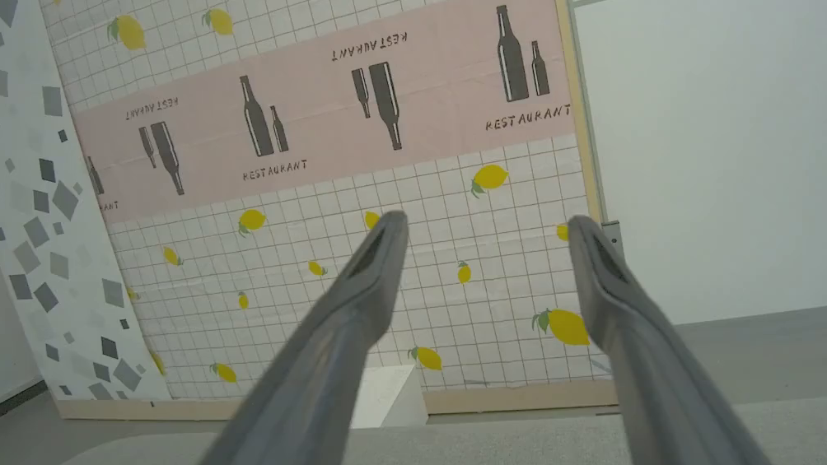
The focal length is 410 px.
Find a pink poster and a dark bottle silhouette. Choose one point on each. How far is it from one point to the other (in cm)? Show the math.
Pink poster: at (427, 85), depth ≈ 85.0 cm
Dark bottle silhouette: at (511, 58), depth ≈ 80.8 cm
Gap across the image ≈ 17.7 cm
Depth gap = 85.0 − 80.8 = 4.2 cm
Distance = √(gap across the image² + depth gap²) = √(17.7² + 4.2²) = 18.2 cm
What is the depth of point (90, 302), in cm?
116.3
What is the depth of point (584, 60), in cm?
93.0
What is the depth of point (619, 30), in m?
0.91
